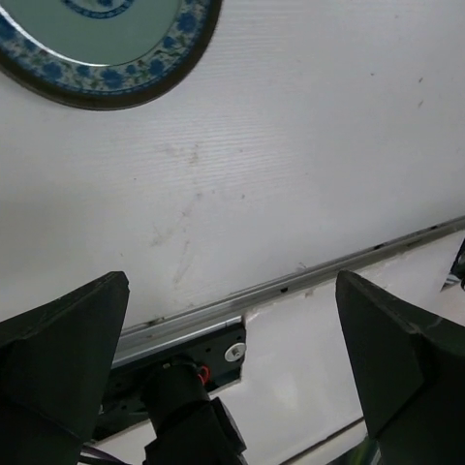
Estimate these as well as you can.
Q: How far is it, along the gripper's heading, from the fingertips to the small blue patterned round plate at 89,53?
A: 14.6 cm.
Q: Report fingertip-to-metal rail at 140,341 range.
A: 26.4 cm.
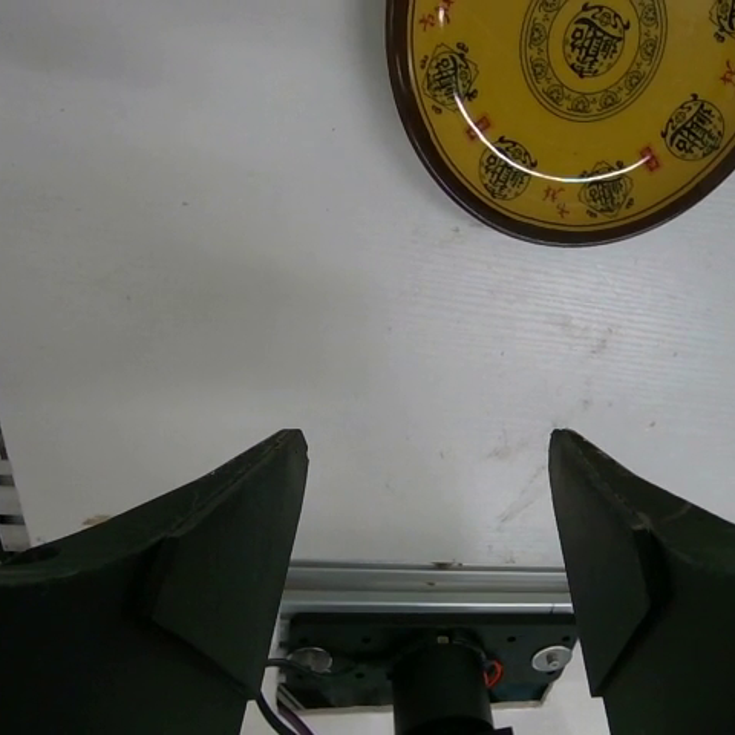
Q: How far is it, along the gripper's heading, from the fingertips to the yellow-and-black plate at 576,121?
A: 13.9 cm.
